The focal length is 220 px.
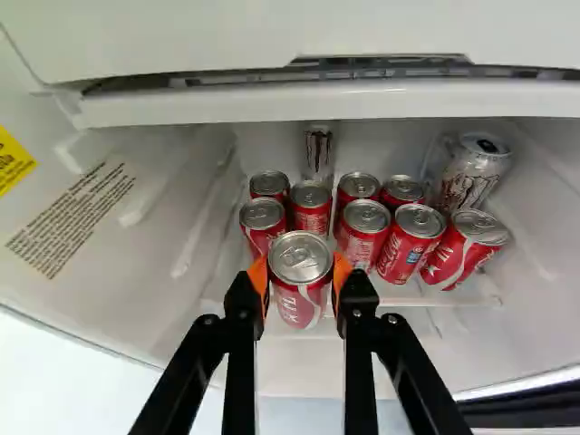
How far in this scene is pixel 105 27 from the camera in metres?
0.09

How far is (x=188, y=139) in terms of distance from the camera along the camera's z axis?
254mm

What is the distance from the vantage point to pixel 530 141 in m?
0.23

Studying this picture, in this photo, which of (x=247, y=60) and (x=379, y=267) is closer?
(x=247, y=60)

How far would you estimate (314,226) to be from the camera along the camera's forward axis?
11.00 inches

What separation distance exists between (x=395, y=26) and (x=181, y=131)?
0.767ft

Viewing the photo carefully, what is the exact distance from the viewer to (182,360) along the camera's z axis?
10.0 centimetres

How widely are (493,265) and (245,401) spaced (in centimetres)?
34.6

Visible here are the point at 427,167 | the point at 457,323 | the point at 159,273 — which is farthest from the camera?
the point at 427,167

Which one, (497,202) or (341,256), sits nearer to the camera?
(341,256)

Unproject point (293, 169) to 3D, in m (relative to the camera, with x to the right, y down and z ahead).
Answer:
(-0.013, -0.120, 0.446)

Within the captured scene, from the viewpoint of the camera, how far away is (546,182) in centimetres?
21.7

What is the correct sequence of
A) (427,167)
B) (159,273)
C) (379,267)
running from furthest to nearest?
1. (427,167)
2. (379,267)
3. (159,273)

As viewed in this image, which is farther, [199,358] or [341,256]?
[341,256]

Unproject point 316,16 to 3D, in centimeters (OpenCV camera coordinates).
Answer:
(0.7, -8.5, 8.5)

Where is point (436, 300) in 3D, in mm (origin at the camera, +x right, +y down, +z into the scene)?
(179, 96, 281)

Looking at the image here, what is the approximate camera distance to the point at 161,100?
0.12 meters

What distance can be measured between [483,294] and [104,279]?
0.41m

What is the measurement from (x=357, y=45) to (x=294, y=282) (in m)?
0.14

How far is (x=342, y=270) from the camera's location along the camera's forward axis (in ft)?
0.54

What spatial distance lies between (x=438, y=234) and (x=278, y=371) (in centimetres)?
50.2

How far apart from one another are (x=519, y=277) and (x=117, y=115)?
40.8 centimetres

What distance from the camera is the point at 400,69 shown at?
114mm
